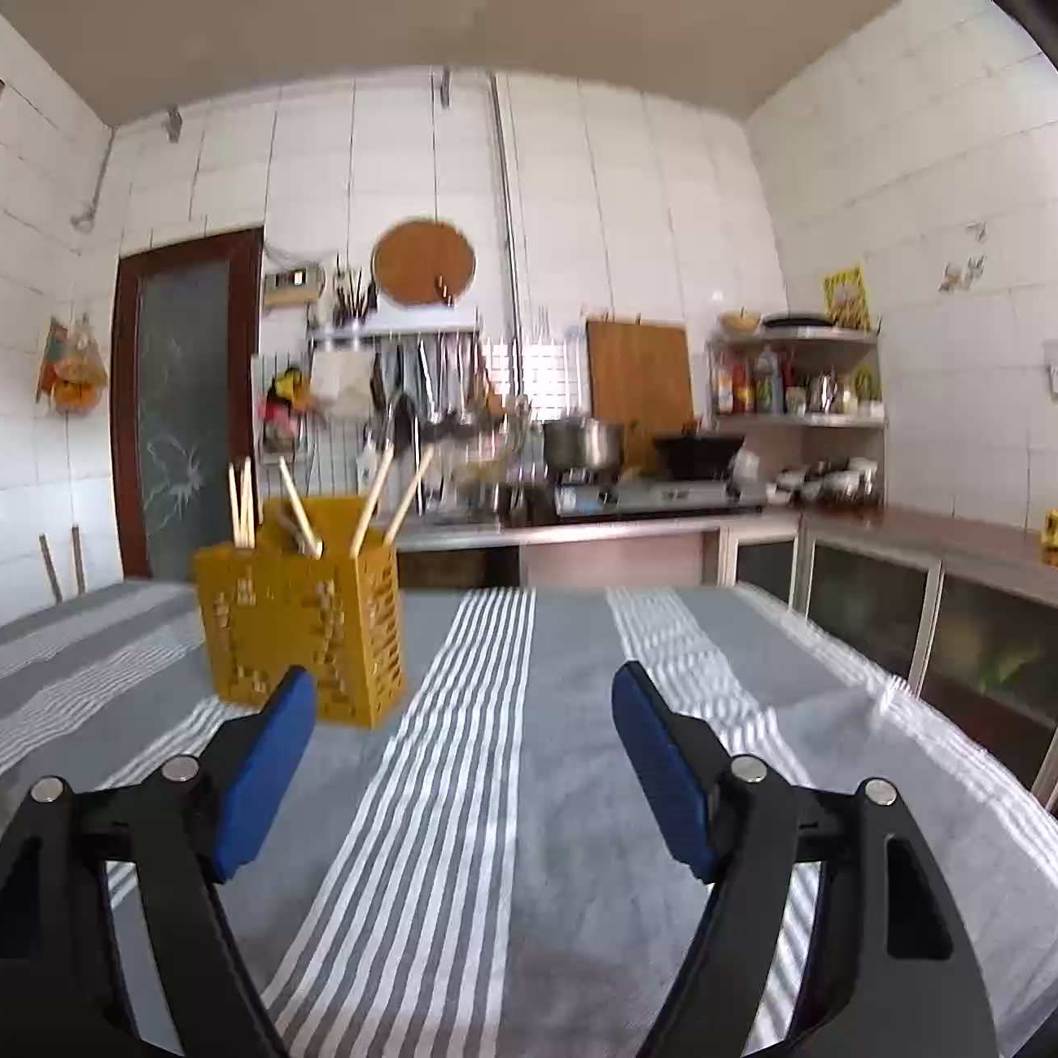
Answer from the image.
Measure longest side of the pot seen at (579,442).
~22.9 cm

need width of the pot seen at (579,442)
~15.4 cm

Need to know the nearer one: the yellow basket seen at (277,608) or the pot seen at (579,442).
The yellow basket

